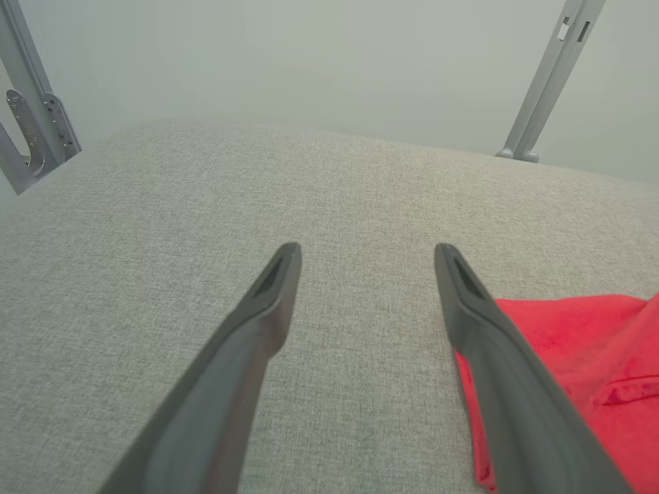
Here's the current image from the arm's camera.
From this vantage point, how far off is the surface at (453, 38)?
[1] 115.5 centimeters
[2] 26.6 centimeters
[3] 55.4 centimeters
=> 3
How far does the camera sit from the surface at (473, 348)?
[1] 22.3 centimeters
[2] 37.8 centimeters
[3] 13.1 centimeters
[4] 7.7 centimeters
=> 4
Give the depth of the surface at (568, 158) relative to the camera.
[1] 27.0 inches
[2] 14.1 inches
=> 1
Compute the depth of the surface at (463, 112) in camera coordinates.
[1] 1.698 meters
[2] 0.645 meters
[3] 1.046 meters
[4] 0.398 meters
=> 2
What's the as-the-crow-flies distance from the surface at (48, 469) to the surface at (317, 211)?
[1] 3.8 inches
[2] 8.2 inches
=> 2
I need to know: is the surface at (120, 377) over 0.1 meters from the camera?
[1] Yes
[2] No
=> 1
